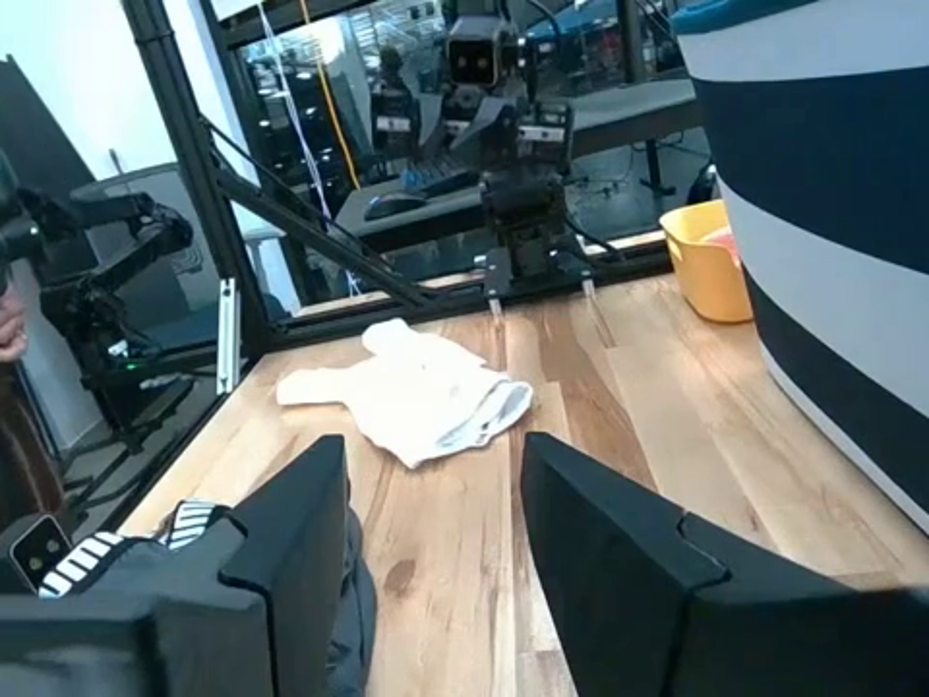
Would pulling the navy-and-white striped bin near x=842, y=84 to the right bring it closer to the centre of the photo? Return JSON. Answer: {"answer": "no"}
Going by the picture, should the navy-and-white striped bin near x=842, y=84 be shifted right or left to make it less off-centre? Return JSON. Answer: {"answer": "left"}
